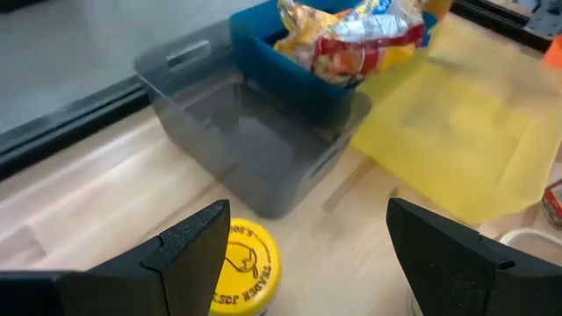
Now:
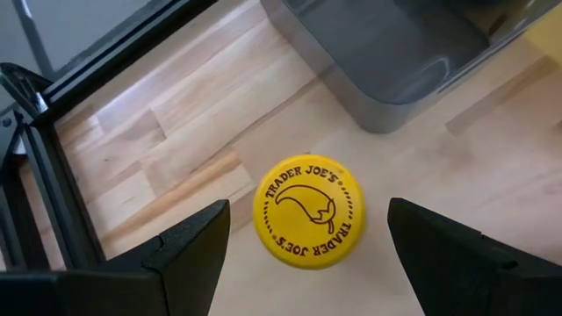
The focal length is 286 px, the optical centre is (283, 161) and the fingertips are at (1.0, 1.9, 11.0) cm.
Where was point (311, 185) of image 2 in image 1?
[234, 240]
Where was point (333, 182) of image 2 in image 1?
[251, 236]
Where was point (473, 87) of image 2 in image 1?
[333, 178]
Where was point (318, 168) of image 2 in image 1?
[237, 227]
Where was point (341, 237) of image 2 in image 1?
[265, 279]
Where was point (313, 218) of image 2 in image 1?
[239, 267]
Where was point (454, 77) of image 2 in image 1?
[316, 165]
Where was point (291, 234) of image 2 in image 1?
[222, 288]
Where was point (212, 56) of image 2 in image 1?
[113, 167]
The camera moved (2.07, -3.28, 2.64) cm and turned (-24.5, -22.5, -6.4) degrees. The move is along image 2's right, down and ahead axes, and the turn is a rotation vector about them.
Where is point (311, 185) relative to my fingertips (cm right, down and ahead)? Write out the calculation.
In image 1: (234, 240)
Lens distortion: small
Corrected for the turn = (234, 240) rotated by (24.5, 22.5, 6.4) degrees = (348, 115)
Shift in y = 115 − 185 = -70 px
Pixels from centre = 115 − 161 = -46 px
Depth = (focal length × move down − pixels from centre × move ahead) / shift = (286 × (-3.28) − (-46) × 2.64) / (-70) = (-938.08 − (-121.44)) / (-70) = -816.64 / (-70) = 11.7 cm
Right of the camera = (x − centre x) × depth / focal length = (311 − 283) × 11.7 / 286 = 1.1 cm
Down from the camera = (y − centre y) × depth / focal length = (185 − 161) × 11.7 / 286 = 1.0 cm
From the fingertips = (right, down, depth) − fingertips = (1.1, 1.0, 11.7) − (1.0, 1.9, 11.0) = (0.1, -0.9, 0.7) cm
If I closed now, would that point be between the fingertips? maybe
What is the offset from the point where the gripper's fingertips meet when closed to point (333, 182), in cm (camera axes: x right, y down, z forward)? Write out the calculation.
In image 1: (251, 236)
Lens distortion: small
Corrected for the turn = (251, 236) rotated by (24.5, 22.5, 6.4) degrees = (365, 113)
Shift in y = 113 − 182 = -69 px
Pixels from centre = 113 − 161 = -48 px
Depth = (focal length × move down − pixels from centre × move ahead) / shift = (286 × (-3.28) − (-48) × 2.64) / (-69) = (-938.08 − (-126.72)) / (-69) = -811.36 / (-69) = 11.8 cm
Right of the camera = (x − centre x) × depth / focal length = (333 − 283) × 11.8 / 286 = 2.1 cm
Down from the camera = (y − centre y) × depth / focal length = (182 − 161) × 11.8 / 286 = 0.9 cm
From the fingertips = (right, down, depth) − fingertips = (2.1, 0.9, 11.8) − (1.0, 1.9, 11.0) = (1.1, -1.0, 0.8) cm
If I closed now, would that point be between the fingertips? maybe
